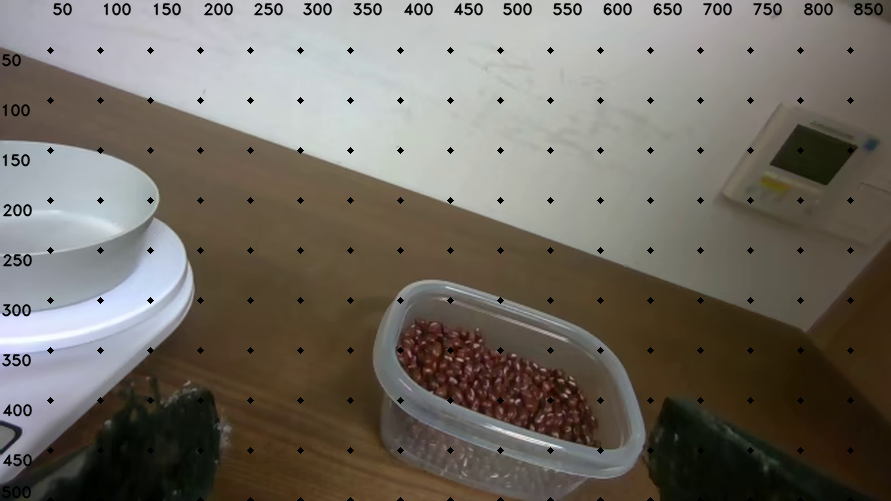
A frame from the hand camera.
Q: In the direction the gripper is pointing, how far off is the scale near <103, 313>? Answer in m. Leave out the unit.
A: 0.136
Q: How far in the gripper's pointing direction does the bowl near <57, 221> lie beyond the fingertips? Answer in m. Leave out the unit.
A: 0.197
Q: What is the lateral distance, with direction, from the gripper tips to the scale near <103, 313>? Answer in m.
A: left 0.186
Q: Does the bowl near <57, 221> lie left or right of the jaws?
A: left
